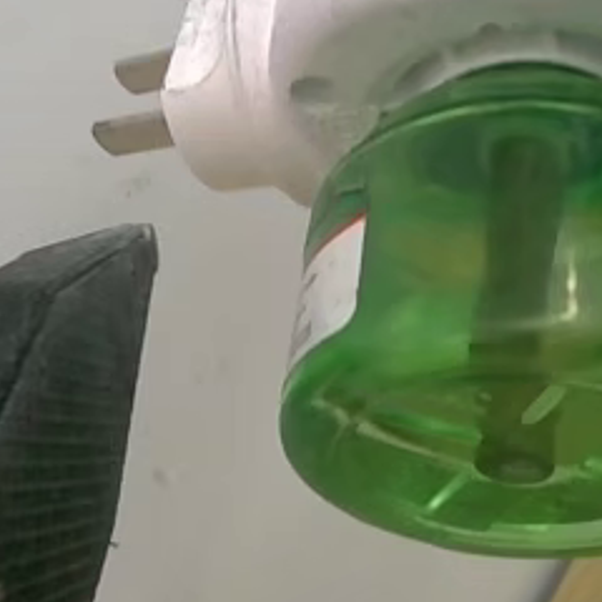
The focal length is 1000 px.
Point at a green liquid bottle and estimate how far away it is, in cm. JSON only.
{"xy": [533, 372], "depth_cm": 8.0}
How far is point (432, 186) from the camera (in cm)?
8.9
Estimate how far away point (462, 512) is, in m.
0.098
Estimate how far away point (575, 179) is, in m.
0.086
